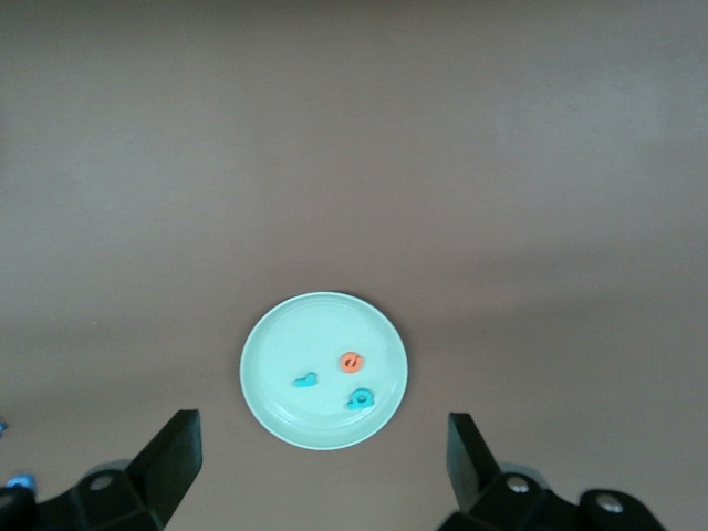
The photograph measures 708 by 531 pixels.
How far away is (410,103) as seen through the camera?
48.5 cm

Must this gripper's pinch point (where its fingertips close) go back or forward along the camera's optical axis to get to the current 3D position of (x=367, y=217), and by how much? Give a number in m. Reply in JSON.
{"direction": "forward", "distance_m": 0.339}

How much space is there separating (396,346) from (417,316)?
4.5 cm

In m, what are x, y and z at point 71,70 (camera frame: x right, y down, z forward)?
(-0.317, -0.219, 0.471)

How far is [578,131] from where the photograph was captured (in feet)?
1.623

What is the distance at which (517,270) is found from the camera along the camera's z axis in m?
0.517

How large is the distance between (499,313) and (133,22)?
535 mm

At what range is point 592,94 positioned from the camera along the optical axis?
1.606 feet

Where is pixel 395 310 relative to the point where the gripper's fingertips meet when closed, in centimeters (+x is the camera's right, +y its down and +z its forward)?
(5.8, -0.7, 35.7)

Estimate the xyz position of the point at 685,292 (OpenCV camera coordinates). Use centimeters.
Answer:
(40.8, 3.1, 52.6)

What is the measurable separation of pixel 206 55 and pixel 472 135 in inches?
12.31

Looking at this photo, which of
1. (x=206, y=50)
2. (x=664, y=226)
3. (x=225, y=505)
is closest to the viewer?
(x=206, y=50)

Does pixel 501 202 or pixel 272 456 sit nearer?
pixel 501 202

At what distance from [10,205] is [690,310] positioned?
2.720ft

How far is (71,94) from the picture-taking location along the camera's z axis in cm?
47.5

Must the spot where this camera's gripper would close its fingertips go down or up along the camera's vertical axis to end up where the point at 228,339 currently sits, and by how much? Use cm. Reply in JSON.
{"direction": "down", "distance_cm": 2.8}

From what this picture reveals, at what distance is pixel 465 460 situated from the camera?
0.125m

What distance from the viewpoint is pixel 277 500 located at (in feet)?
1.830

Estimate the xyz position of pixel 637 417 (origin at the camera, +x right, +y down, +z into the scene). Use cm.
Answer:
(36.4, 19.5, 54.8)

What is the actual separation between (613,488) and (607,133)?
458 millimetres

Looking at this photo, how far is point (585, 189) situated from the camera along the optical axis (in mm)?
505

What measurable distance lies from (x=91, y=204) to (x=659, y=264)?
0.685m

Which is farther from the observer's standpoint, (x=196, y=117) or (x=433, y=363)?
(x=433, y=363)

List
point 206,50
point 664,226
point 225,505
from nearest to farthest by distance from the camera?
point 206,50, point 664,226, point 225,505

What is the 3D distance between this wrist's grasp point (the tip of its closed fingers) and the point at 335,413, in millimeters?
390

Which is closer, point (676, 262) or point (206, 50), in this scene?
point (206, 50)

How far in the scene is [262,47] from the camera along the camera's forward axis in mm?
472
